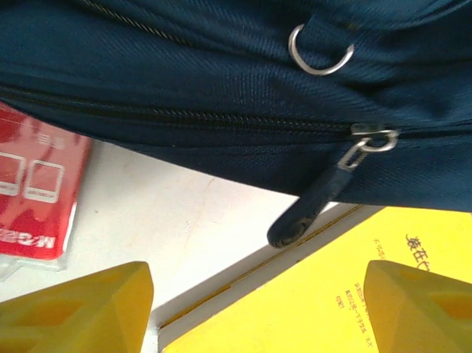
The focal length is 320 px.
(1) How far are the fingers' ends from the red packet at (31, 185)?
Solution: 12.0 cm, roughly.
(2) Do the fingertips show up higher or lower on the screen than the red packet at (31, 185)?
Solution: The fingertips are lower in the shot.
